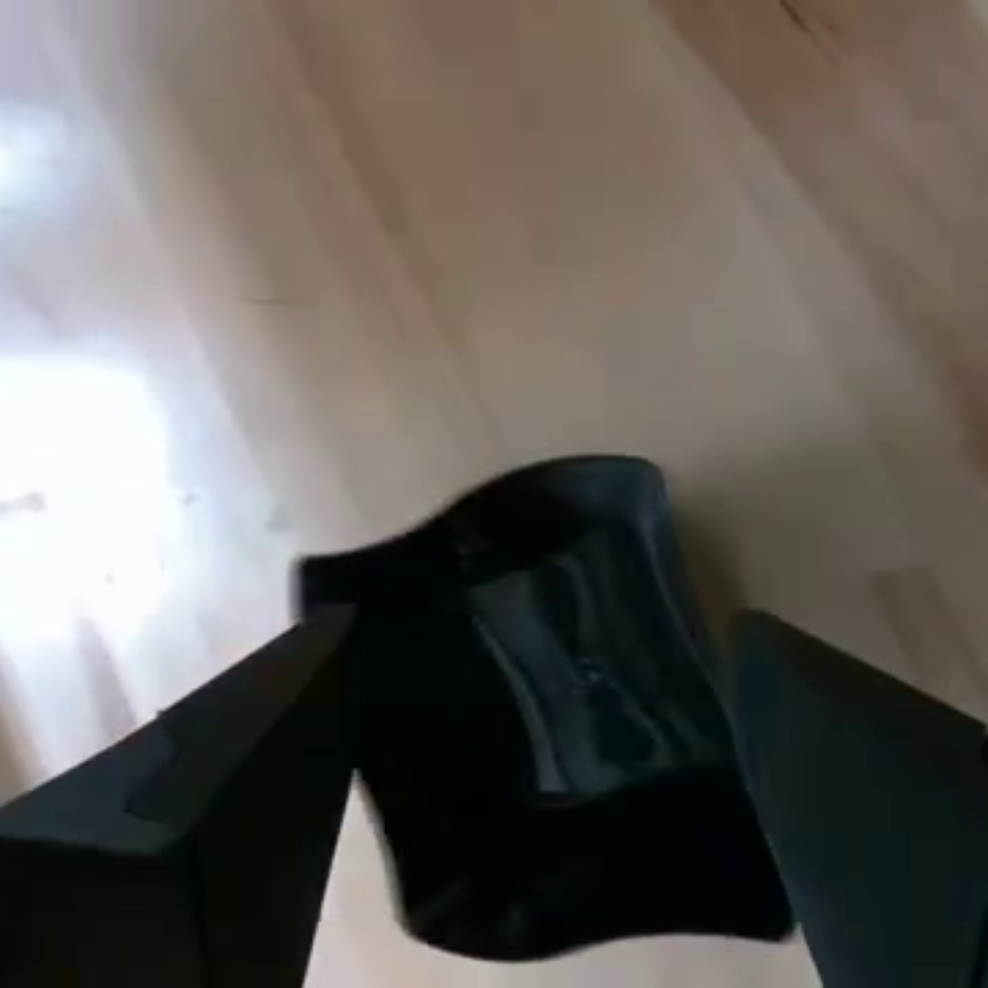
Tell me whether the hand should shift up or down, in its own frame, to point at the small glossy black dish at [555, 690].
Go down.
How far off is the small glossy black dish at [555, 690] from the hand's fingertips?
7.8 cm in a straight line.
